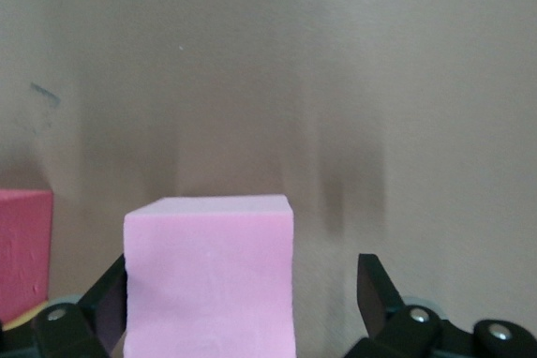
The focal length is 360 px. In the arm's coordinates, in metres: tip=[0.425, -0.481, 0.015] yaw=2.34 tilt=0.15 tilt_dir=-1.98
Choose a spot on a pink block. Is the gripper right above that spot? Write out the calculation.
Pink block: pixel (209, 275)
Going straight down, the gripper lands at: (250, 274)
Gap right in the picture ≈ -0.009 m
Gap up in the picture ≈ 0.012 m
Picture right, in the arm's axes = (cos(yaw), sin(yaw)) = (cos(2.34), sin(2.34)) = (-0.696, 0.718)
Picture up, in the arm's axes = (-sin(yaw), cos(yaw)) = (-0.718, -0.696)
Move = gap right × picture right + gap up × picture up = -0.009 × (-0.696, 0.718) + 0.012 × (-0.718, -0.696) = (-0.002, -0.015) m
Target = tip + move = (0.425, -0.481) + (-0.002, -0.015) = (0.423, -0.496) m
Distance to move = √((-0.002)² + (-0.015)²) = 0.015 m
Lined up (within 0.02 m)? 0.015 < 0.02, so yes
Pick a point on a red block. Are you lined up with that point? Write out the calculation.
Red block: pixel (7, 256)
Going straight down, the gripper lands at: (250, 274)
Gap right in the picture ≈ -0.113 m
Gap up in the picture ≈ 0.009 m
Picture right, in the arm's axes = (cos(yaw), sin(yaw)) = (cos(2.34), sin(2.34)) = (-0.696, 0.718)
Picture up, in the arm's axes = (-sin(yaw), cos(yaw)) = (-0.718, -0.696)
Move = gap right × picture right + gap up × picture up = -0.113 × (-0.696, 0.718) + 0.009 × (-0.718, -0.696) = (0.072, -0.087) m
Target = tip + move = (0.425, -0.481) + (0.072, -0.087) = (0.497, -0.568) m
Distance to move = √(0.072² + (-0.087)²) = 0.113 m
Lined up (within 0.02 m)? 0.113 ≥ 0.02, so no
